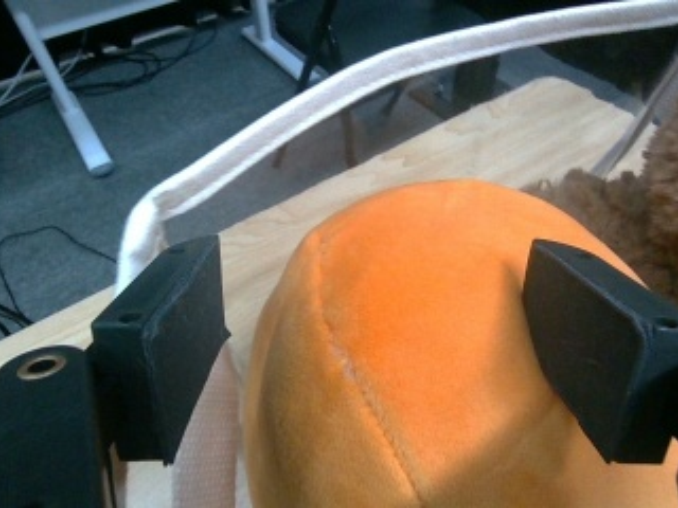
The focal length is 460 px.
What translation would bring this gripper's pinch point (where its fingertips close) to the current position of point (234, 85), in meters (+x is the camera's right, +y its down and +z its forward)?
(-0.377, -0.600, 1.495)

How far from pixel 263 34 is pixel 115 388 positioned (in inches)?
73.51

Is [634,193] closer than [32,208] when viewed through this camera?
Yes

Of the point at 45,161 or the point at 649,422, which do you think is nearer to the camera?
the point at 649,422

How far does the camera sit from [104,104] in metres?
1.550

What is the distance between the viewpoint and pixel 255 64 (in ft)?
5.553

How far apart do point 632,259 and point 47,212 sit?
1.409 meters

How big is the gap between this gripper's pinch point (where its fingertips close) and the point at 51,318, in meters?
0.307

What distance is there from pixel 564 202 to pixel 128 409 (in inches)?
6.71

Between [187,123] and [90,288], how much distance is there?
0.649m

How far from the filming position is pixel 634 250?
0.555 feet

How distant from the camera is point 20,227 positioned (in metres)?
1.209

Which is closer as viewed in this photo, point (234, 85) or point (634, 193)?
point (634, 193)

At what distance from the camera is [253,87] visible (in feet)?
5.249

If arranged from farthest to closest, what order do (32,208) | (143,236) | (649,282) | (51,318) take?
(32,208) → (51,318) → (649,282) → (143,236)

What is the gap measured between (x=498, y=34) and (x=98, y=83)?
1.825 metres

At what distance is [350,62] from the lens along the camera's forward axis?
86.8 cm

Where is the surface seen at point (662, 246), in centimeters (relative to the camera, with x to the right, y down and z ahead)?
(11.2, -0.3, 16.1)

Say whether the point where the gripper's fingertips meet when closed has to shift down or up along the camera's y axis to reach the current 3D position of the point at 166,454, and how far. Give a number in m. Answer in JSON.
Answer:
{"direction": "down", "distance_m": 0.023}

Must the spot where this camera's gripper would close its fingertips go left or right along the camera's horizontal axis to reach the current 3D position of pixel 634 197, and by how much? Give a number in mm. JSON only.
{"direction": "right", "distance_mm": 101}

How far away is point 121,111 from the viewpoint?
5.005 feet

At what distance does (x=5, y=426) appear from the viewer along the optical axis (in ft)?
0.171

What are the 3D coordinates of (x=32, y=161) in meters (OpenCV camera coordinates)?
(-0.933, -0.281, 1.375)

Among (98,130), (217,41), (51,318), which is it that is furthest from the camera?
(217,41)

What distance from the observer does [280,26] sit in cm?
100.1

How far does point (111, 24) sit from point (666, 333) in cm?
209.2

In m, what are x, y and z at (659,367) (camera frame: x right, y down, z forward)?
(0.046, 0.016, 0.067)
